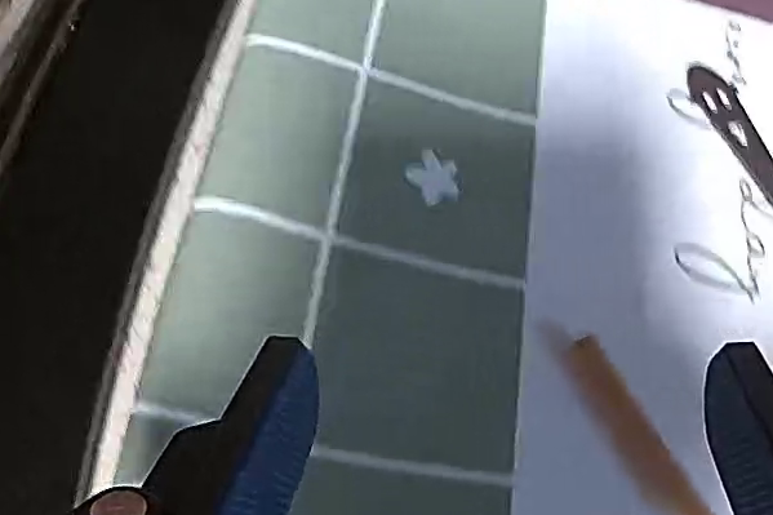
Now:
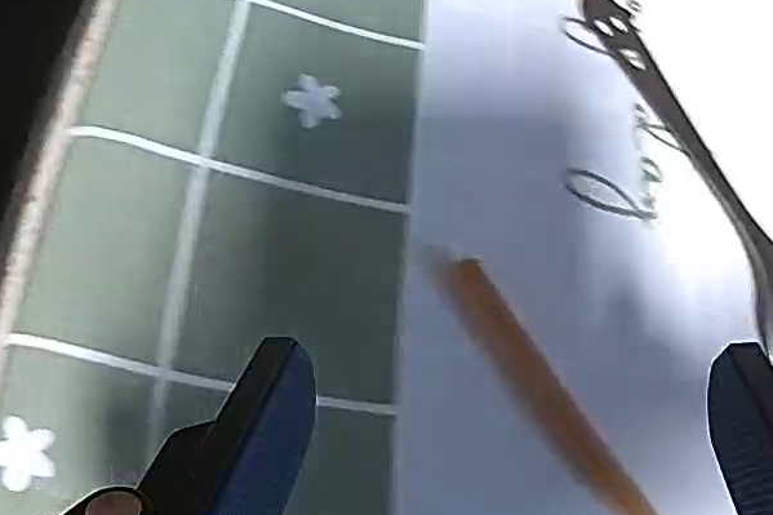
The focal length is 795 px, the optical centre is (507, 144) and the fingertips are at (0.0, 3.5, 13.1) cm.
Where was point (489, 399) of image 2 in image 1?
[602, 471]
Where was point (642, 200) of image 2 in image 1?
[747, 275]
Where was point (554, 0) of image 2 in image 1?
[662, 74]
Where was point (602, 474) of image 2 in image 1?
out of view
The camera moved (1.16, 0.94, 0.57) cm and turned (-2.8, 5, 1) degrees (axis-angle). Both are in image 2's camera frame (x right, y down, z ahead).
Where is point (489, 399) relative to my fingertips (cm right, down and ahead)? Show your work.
Same point in image 1: (602, 471)
Lens distortion: too large to triangulate
Estimated depth ≈ 16.5 cm
Right of the camera ≈ -0.4 cm
Down from the camera ≈ 5.5 cm
From the fingertips = (right, down, depth) - fingertips = (-0.4, 5.5, 16.5) - (0.0, 3.5, 13.1) = (-0.4, 2.0, 3.4) cm
Between the fingers? no
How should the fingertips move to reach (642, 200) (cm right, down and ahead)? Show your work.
Same point in image 1: (747, 275)
Lens distortion: too large to triangulate
Estimated depth ≈ 20.5 cm
Right of the camera = (x - centre x) · depth / focal length = (642 - 507) · 20.5 / 795 = 3.5 cm
Down from the camera = (y - centre y) · depth / focal length = (200 - 144) · 20.5 / 795 = 1.4 cm
From the fingertips = (right, down, depth) - fingertips = (3.5, 1.4, 20.5) - (0.0, 3.5, 13.1) = (3.5, -2.1, 7.4) cm
Between the fingers? no
